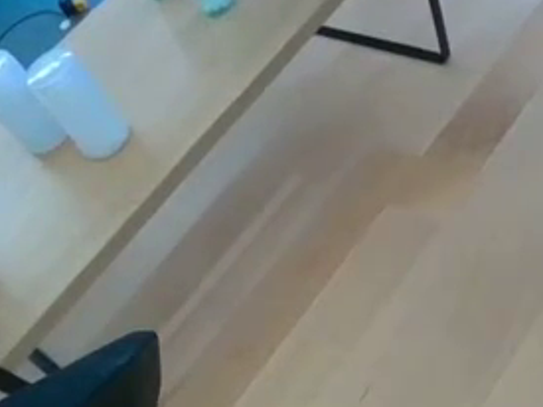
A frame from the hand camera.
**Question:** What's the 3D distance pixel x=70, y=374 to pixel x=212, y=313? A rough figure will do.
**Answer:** approx. 40cm

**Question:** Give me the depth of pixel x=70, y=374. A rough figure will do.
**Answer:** approx. 9cm

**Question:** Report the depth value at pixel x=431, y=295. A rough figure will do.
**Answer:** approx. 43cm

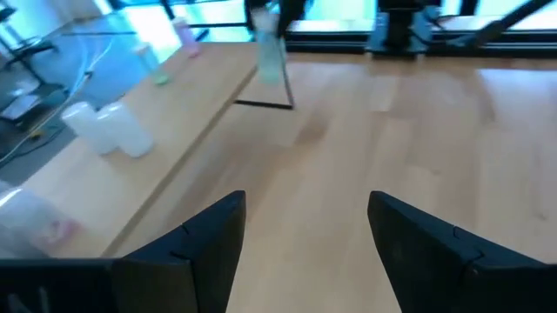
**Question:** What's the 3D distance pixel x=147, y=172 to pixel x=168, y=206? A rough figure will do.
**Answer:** approx. 17cm

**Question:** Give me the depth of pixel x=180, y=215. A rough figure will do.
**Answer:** approx. 45cm

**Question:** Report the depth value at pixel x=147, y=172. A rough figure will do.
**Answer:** approx. 32cm

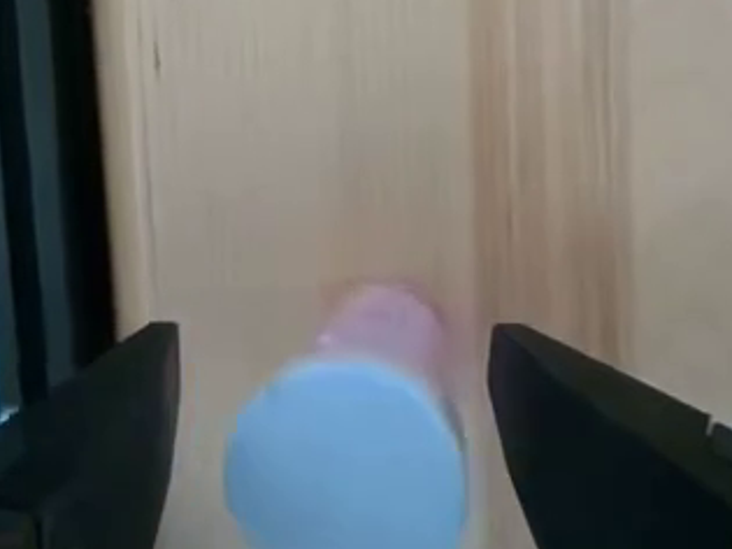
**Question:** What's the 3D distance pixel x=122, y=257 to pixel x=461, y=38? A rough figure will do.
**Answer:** approx. 8cm

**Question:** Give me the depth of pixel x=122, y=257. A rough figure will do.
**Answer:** approx. 15cm

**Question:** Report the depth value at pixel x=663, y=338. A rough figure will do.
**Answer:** approx. 14cm

